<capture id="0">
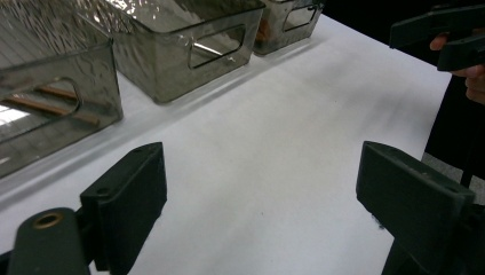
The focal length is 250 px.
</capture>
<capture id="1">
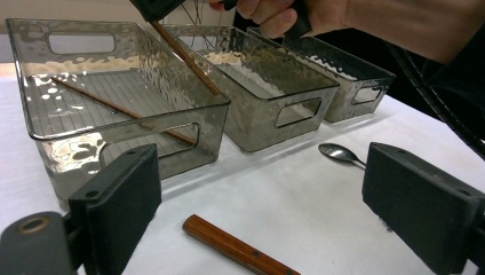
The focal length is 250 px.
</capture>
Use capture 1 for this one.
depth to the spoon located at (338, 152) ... 13 in.
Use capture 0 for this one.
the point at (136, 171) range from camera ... 3 in.
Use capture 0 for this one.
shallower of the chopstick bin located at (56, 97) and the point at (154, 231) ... The point at (154, 231).
